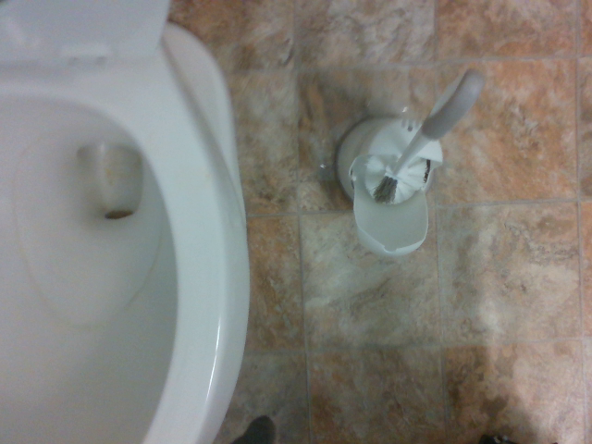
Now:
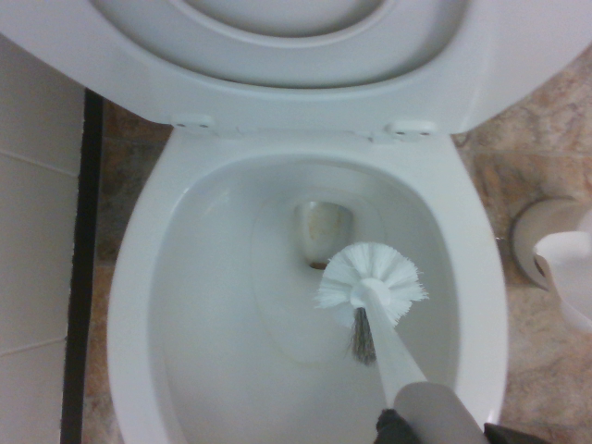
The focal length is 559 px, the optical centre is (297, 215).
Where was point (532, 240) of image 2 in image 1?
[348, 165]
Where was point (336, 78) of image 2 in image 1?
out of view
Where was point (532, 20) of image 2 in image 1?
out of view
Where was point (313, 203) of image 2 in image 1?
[103, 145]
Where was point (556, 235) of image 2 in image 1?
[362, 159]
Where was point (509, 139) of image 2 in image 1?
[330, 54]
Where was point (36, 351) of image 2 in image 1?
out of view
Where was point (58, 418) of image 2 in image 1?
out of view
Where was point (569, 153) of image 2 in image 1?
[395, 64]
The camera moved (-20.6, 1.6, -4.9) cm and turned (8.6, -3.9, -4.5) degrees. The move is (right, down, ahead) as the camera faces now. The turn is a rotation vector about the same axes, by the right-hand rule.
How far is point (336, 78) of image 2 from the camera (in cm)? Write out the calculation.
In image 1: out of view, so can't triangulate
Depth by eye ≈ 40.4 cm
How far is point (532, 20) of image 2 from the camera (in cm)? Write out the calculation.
In image 1: out of view, so can't triangulate
Depth by eye ≈ 31.0 cm
